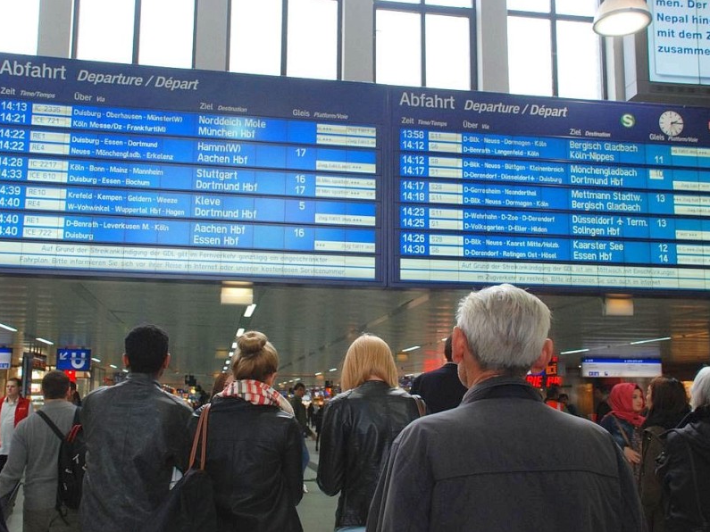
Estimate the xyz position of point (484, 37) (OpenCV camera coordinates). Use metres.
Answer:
(2.18, -3.84, 12.35)

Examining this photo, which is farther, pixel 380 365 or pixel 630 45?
pixel 630 45

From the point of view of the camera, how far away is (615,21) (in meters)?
6.31

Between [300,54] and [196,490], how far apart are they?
1044 cm

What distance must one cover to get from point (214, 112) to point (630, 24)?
145 inches

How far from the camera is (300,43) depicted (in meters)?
12.4

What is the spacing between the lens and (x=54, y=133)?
6077mm

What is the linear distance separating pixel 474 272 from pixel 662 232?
1864mm

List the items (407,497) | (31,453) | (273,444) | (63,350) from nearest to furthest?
(407,497) < (273,444) < (31,453) < (63,350)

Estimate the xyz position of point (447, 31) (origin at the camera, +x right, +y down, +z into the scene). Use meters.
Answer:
(1.63, -4.10, 12.82)

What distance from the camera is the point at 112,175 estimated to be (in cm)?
605

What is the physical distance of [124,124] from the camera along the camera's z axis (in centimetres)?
617

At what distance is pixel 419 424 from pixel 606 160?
5.86 metres

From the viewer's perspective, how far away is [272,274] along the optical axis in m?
6.02

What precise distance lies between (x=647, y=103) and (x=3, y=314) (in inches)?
364

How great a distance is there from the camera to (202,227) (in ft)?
19.7

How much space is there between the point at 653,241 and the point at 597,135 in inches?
43.8

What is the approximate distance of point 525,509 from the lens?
1.48 m

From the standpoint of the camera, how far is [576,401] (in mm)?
31428

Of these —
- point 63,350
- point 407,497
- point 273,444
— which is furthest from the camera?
point 63,350

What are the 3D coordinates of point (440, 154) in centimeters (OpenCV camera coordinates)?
(77, -100, 656)

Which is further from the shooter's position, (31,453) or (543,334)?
(31,453)

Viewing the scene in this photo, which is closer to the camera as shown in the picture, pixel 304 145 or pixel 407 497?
pixel 407 497
